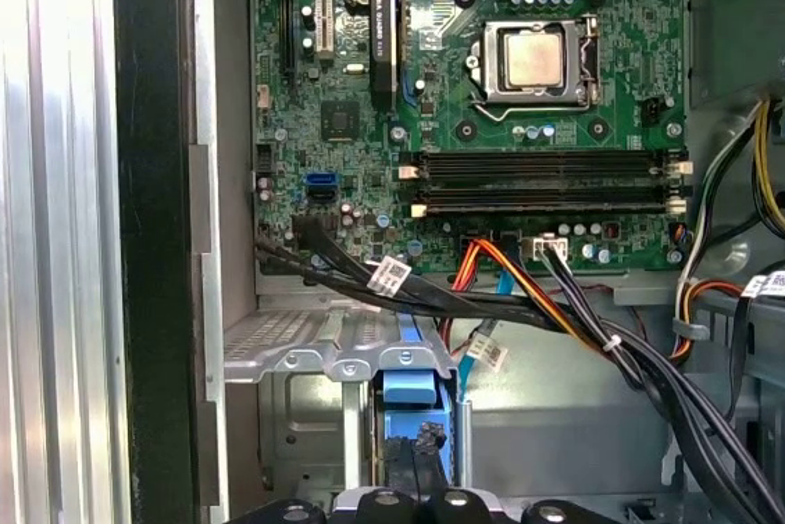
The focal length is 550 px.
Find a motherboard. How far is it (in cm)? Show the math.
Pixel: (352, 114)
Edge pixels: (254, 89), (684, 89)
Size in the image = 684 - 254 = 430 px
Actual size ~ 24.3 cm
Distance from the camera = focal length * actual size / size in the image = 550 * 24.3 / 430 = 31.1 cm
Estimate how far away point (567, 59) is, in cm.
30.4
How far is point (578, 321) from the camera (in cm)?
26.4
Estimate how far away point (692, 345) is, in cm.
28.6
